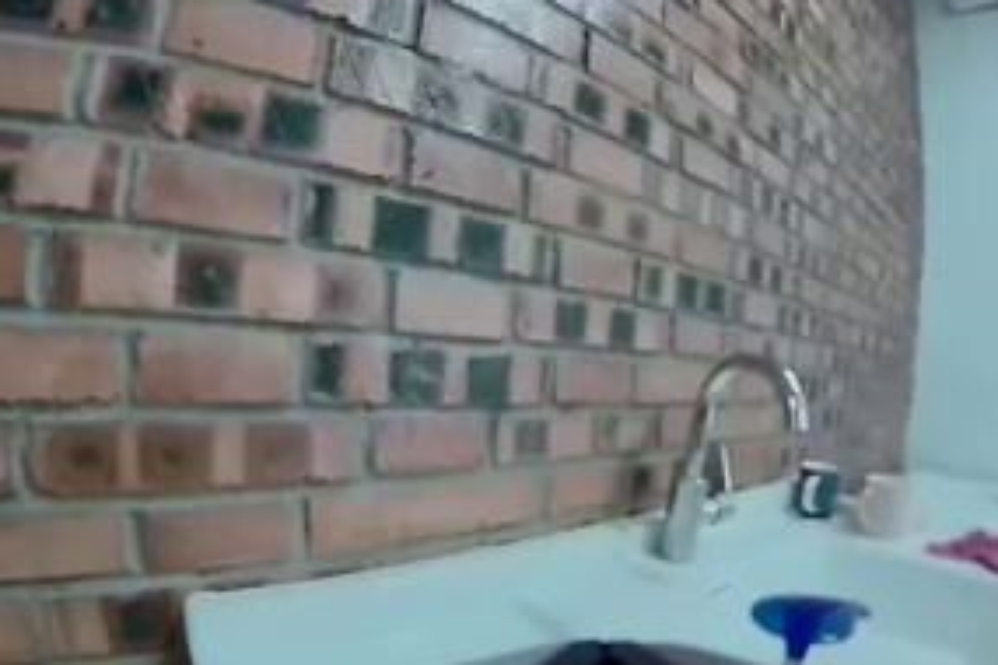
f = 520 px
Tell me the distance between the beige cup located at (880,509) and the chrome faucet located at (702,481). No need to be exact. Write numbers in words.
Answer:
Thirty-eight centimetres.
